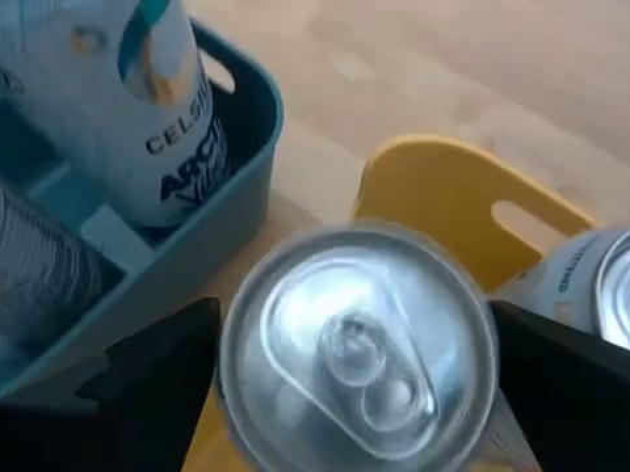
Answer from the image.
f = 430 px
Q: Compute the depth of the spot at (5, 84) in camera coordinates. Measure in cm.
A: Its depth is about 10.3 cm.
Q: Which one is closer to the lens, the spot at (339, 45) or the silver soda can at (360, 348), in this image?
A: Closer: the silver soda can at (360, 348)
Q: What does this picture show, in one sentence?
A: A black gripper is around a drink can over a yellow bin, next to a teal bin that also holds cans.
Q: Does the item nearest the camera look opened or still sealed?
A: It looks still sealed, with its pull tab lying flat.
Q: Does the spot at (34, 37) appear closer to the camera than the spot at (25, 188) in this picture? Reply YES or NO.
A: YES
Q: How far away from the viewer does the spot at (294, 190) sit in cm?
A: 24.5 cm.
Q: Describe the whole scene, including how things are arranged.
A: A black gripper has its fingers on either side of a silver-topped drink can at the bottom center, above a yellow bin that has another can at its right. To the left is a teal bin holding two more cans, one of them a white Celsius can. Both bins sit on a light wood-look surface.
